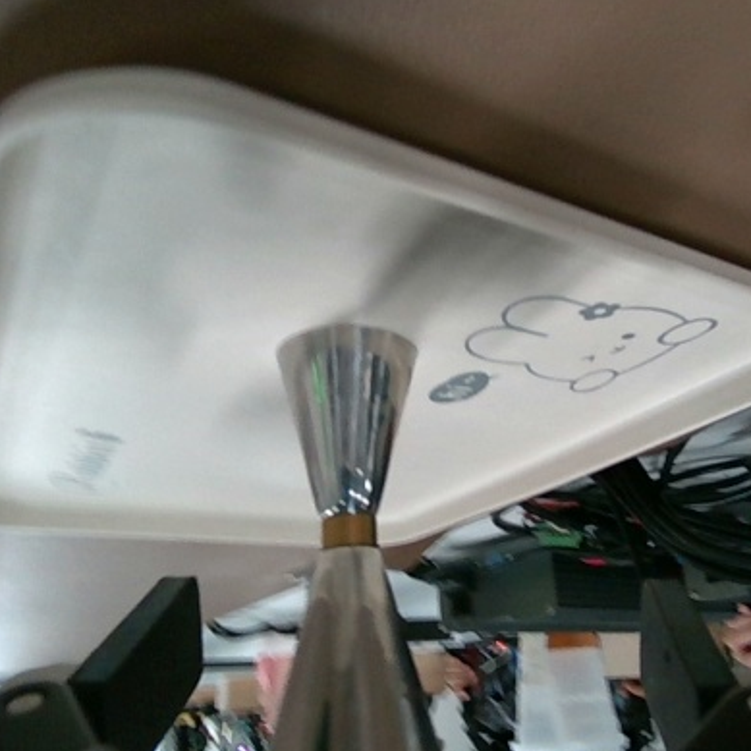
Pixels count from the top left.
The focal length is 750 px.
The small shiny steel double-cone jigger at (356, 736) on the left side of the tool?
Yes
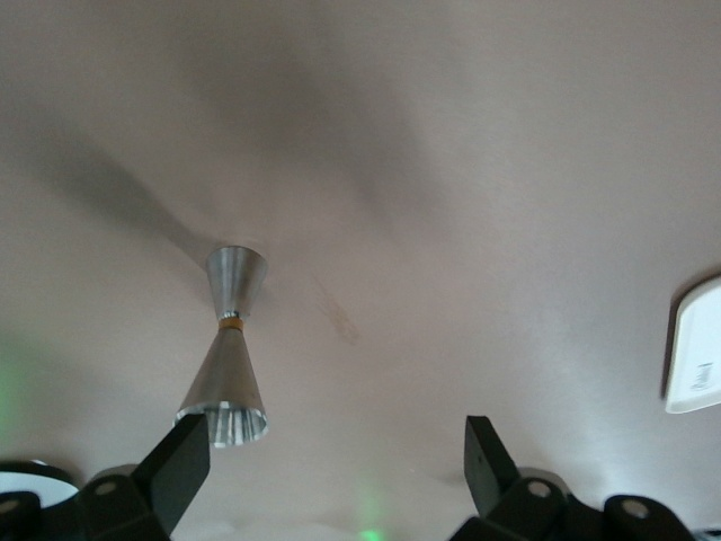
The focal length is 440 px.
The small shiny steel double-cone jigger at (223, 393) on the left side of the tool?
Yes
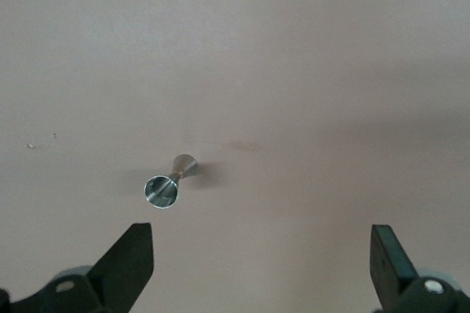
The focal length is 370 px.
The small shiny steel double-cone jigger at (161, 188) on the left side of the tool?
Yes
